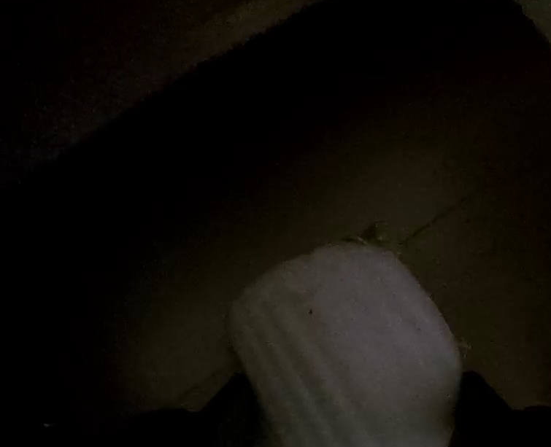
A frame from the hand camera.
From where the picture was taken, the spot at <308, 220> is about 0.320 meters away.
Straight-line distance, the spot at <308, 220> to the spot at <406, 170>: 0.067 meters.
The spot at <473, 243> lies at roughly 0.312 meters from the camera.
The depth of the spot at <406, 170> is 0.323 meters.
